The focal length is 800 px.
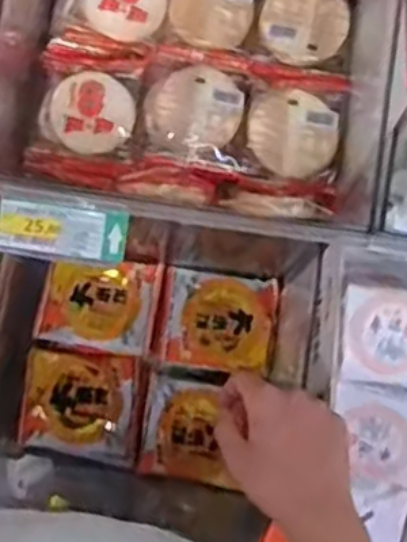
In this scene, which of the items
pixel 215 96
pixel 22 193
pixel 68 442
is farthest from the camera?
pixel 68 442

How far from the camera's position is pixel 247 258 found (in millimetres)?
935

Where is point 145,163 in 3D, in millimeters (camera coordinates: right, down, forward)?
(-49, -91, 674)

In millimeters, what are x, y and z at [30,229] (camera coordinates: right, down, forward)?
(-125, -30, 574)

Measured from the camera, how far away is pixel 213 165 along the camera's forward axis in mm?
686

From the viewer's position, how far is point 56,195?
0.574 m

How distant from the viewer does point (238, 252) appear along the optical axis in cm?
93.9

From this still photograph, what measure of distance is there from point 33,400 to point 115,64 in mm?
386

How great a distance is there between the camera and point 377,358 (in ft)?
2.248

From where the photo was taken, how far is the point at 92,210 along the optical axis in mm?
577

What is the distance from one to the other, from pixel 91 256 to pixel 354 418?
0.884 feet

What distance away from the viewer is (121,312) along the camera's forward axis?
90.3cm

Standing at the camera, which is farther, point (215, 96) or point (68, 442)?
point (68, 442)

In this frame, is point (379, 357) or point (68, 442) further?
point (68, 442)

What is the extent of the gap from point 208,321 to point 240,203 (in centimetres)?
25.4

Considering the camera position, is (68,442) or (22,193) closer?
(22,193)

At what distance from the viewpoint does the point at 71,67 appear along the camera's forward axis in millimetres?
696

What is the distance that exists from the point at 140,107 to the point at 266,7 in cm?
14.6

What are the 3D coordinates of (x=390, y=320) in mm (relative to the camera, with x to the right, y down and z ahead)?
(150, 38, 677)

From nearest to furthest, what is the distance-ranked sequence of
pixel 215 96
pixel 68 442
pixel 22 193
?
pixel 22 193
pixel 215 96
pixel 68 442

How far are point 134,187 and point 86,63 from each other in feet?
0.475

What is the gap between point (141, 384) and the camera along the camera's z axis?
0.914m

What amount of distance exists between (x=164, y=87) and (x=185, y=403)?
0.377 m
